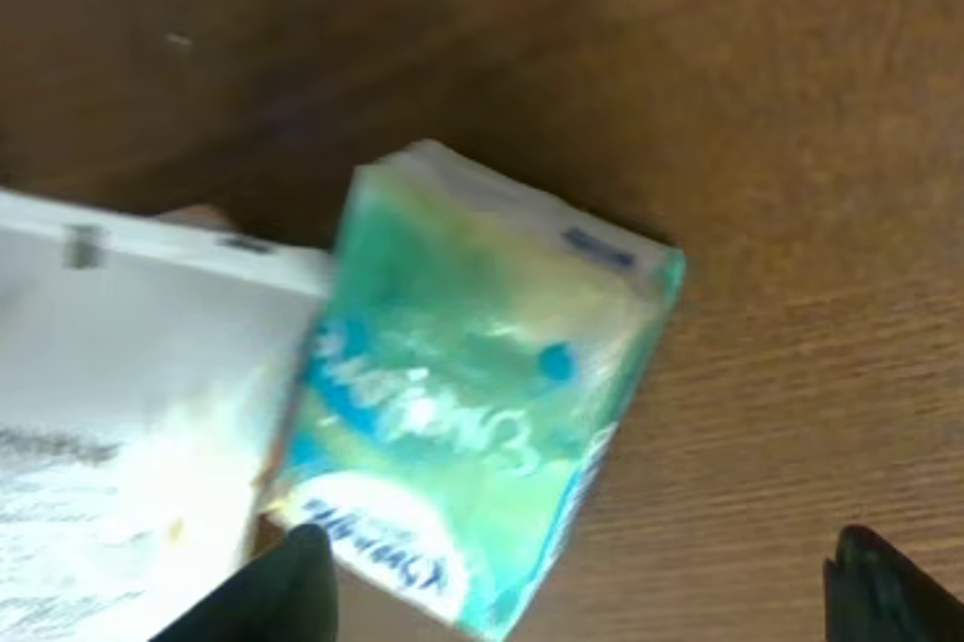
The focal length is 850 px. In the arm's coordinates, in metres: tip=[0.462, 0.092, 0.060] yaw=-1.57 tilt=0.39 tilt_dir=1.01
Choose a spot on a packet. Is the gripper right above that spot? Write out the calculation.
Packet: pixel (488, 331)
Spot straight below the gripper: (689, 378)
Offset right in the image ≈ -0.024 m
Offset up in the image ≈ 0.017 m
Image right, in the arm's axes = (cos(yaw), sin(yaw)) = (cos(-1.57), sin(-1.57)) = (0.001, -1.000)
Image up, in the arm's axes = (-sin(yaw), cos(yaw)) = (1.000, 0.001)
Move = offset right × image right + offset up × image up = -0.024 × (0.001, -1.000) + 0.017 × (1.000, 0.001) = (0.017, 0.024) m
Target = tip + move = (0.462, 0.092) + (0.017, 0.024) = (0.479, 0.116) m
Distance to move = √(0.017² + 0.024²) = 0.029 m
Lined up (within 0.02 m)? 0.029 ≥ 0.02, so no
